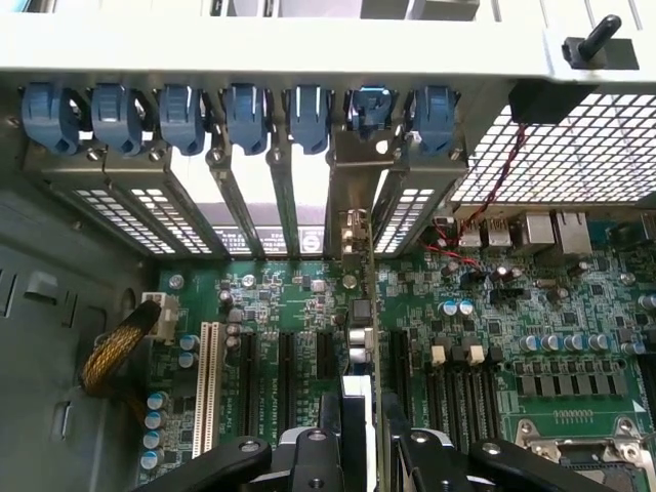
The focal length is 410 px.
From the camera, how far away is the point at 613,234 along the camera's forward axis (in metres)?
0.248

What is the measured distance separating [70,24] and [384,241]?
0.503ft

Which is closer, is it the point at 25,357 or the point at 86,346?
the point at 25,357

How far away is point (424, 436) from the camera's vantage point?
99 millimetres

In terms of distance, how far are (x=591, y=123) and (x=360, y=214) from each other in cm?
9.2

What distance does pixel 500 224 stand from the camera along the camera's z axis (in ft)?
0.767

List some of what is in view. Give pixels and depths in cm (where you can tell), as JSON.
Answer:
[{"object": "green motherboard", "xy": [574, 309], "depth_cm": 23.7}, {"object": "plain silver bracket", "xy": [354, 179], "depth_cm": 14.4}, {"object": "gpu", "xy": [376, 350]}]

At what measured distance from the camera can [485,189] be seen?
0.198 m

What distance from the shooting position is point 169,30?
0.324 ft

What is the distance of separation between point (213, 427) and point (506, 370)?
16.2 cm

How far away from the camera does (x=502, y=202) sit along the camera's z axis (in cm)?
21.6

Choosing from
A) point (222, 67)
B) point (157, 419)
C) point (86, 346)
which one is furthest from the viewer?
point (157, 419)

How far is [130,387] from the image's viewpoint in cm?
20.0

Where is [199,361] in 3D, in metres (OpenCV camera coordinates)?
(-0.069, 0.060, 0.218)

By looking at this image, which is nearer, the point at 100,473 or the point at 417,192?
the point at 417,192

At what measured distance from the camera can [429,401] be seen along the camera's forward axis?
0.217 m

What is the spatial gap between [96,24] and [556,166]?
17.7 centimetres

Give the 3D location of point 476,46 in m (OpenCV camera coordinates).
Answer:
(0.038, -0.052, 0.101)
